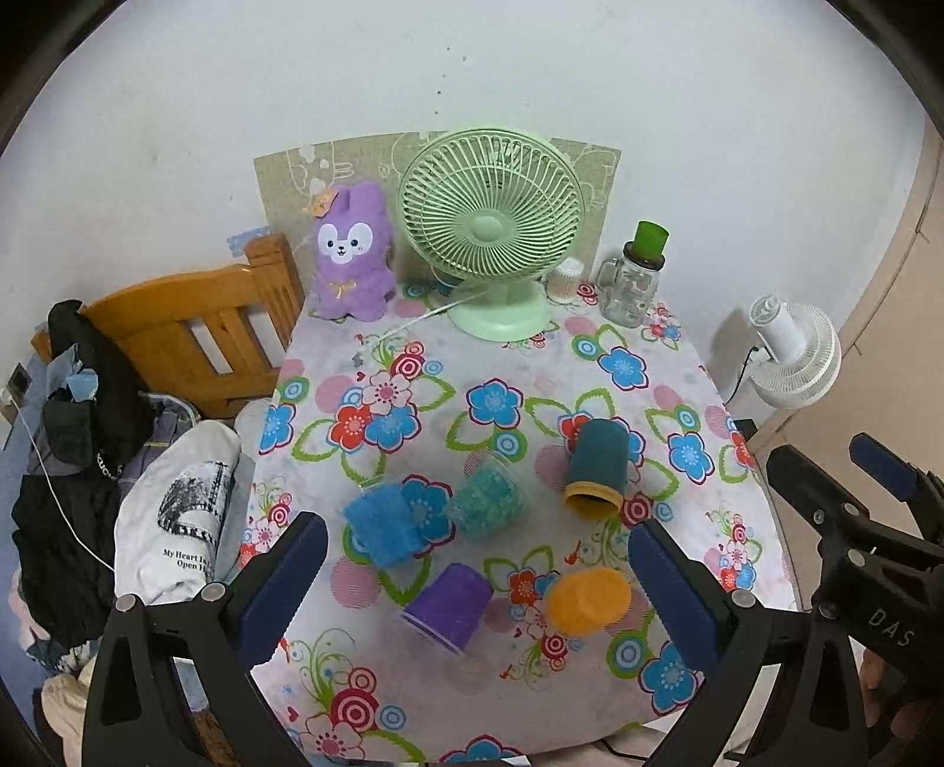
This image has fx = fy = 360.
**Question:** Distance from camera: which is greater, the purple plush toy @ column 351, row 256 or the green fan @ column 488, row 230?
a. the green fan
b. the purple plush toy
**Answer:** b

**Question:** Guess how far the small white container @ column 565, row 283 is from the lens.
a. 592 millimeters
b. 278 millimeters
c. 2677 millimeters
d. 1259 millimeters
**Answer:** a

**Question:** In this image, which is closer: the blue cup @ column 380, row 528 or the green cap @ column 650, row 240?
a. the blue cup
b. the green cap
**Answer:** a

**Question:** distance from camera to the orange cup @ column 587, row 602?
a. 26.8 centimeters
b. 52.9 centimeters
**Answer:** a

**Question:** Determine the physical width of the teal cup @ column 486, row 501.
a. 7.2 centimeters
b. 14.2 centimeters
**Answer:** a

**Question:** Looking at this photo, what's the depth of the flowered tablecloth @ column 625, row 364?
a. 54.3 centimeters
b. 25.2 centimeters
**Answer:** a

